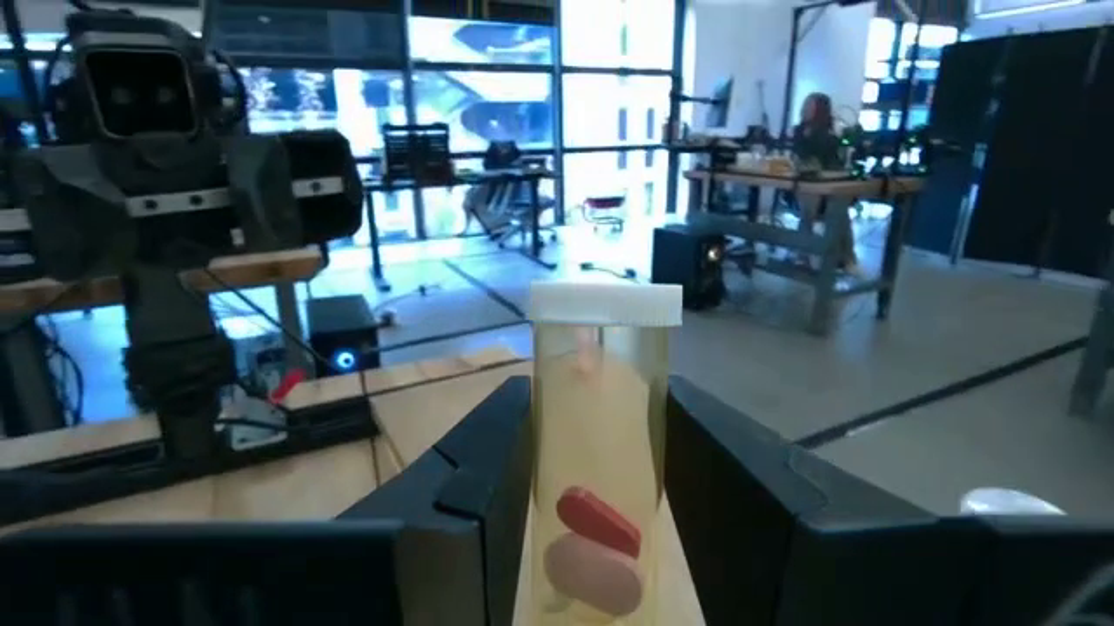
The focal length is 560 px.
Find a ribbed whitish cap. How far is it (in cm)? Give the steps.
Pixel: (566, 303)
Endpoints: (529, 302), (681, 305)
Size in pixels = sqrt((681 - 529)^2 + (305 - 302)^2) = 152 px
True size ≈ 2.7 cm
Depth = focal length * true size / size in pixels = 560 * 2.7 / 152 = 9.9 cm
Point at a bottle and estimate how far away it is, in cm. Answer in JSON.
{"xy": [601, 322], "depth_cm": 9.6}
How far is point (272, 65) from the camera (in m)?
3.870
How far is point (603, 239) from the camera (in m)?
4.914
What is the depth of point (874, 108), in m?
3.778
